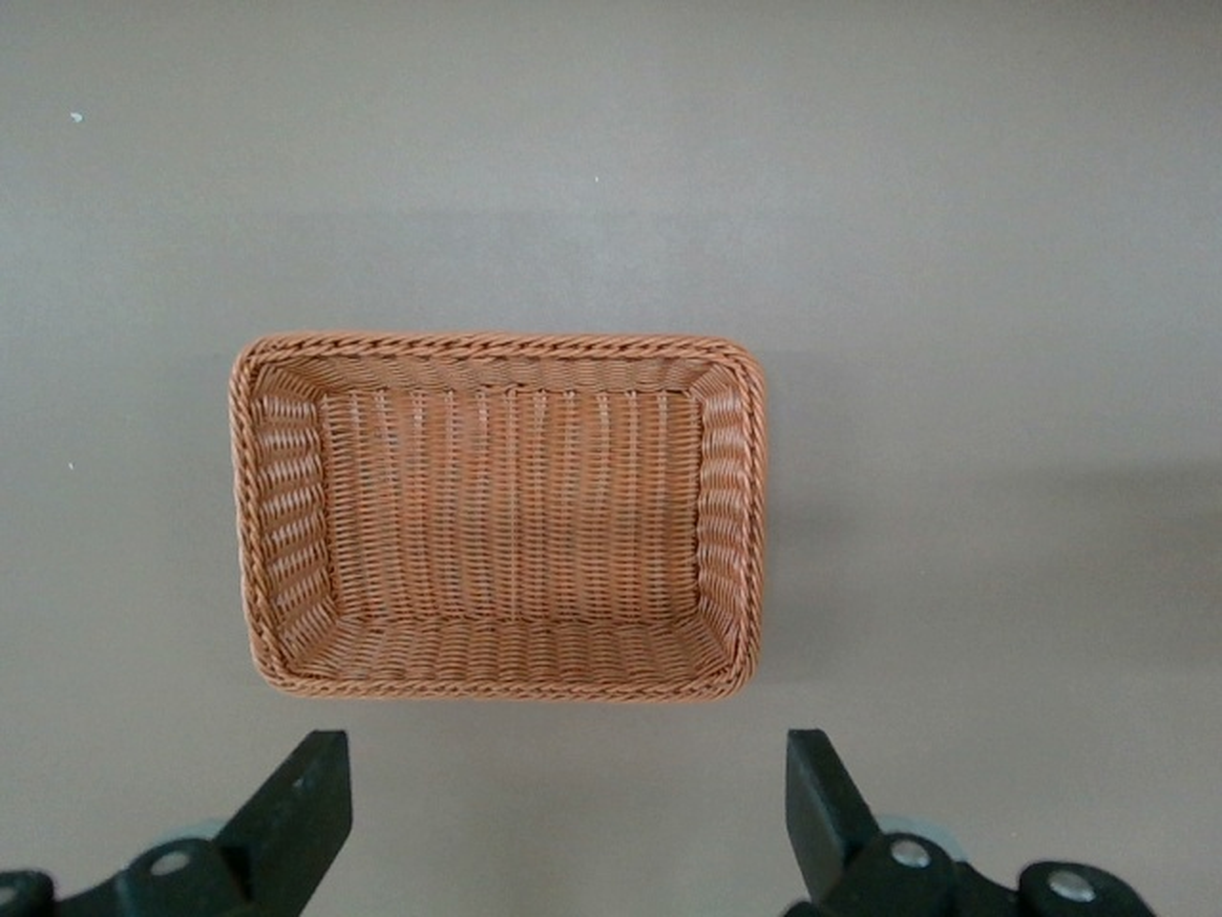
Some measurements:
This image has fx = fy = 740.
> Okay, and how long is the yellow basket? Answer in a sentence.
It's about 33.4 centimetres long.
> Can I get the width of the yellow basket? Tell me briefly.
23.6 centimetres wide.
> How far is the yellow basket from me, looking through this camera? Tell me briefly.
About 53.4 centimetres from the camera.
